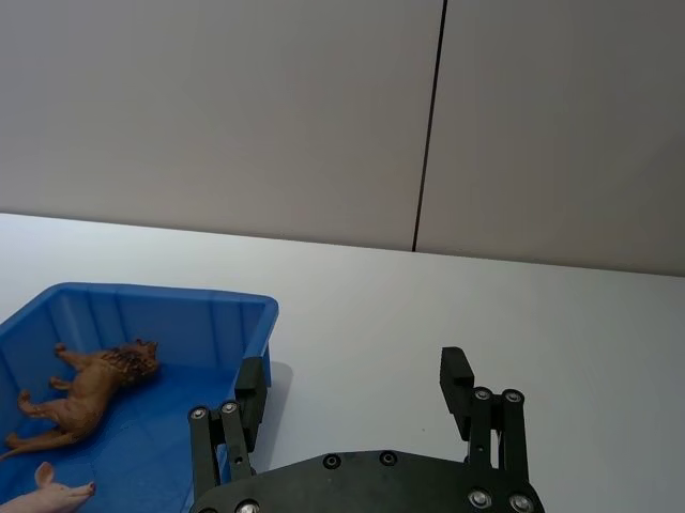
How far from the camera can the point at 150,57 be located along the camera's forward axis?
0.49 metres

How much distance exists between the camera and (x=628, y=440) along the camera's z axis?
30.3 cm

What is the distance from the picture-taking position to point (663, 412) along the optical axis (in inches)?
12.86

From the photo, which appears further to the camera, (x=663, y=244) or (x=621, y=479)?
(x=663, y=244)

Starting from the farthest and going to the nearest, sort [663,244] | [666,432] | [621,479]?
1. [663,244]
2. [666,432]
3. [621,479]

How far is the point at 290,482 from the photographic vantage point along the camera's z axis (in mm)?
106

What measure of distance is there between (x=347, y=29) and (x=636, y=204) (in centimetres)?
38.4

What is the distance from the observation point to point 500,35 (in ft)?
1.41

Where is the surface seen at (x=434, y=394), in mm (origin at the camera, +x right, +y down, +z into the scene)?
(75, 111, 337)

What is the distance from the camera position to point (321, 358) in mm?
371

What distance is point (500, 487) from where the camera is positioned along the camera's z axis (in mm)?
102

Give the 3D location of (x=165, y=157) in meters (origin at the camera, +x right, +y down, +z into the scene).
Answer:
(-0.229, -0.130, 0.550)

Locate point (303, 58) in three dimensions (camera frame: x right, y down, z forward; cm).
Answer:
(-4.1, -22.3, 47.0)

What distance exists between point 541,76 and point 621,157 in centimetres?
13.0

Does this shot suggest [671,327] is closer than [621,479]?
No

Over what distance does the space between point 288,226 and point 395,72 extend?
23.6cm

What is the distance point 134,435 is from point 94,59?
44.8 centimetres

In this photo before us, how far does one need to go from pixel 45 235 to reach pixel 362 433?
0.50m

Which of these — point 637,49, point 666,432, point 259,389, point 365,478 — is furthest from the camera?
point 637,49

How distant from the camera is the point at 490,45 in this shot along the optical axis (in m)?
0.44

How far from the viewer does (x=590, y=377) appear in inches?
14.08

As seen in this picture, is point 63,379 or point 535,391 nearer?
point 63,379

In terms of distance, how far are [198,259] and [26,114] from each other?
0.31 m
